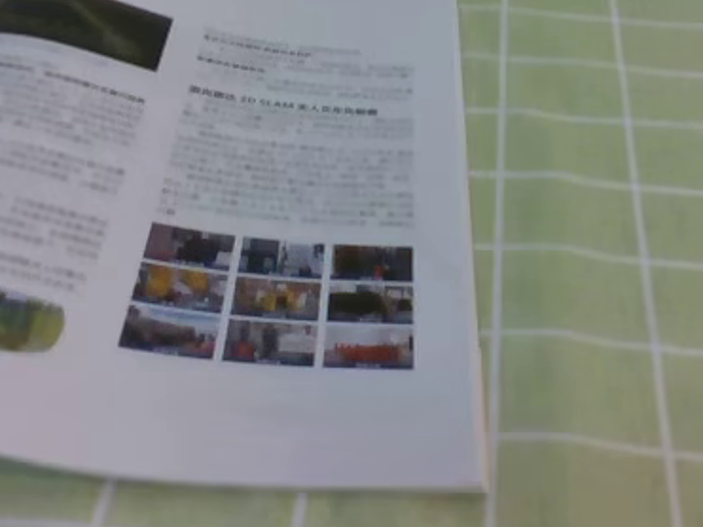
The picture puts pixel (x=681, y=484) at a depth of 29.7 cm.
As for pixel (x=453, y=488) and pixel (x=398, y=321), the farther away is pixel (x=398, y=321).
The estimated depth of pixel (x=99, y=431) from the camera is 30.2 cm.
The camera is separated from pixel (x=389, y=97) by 42.5 cm.
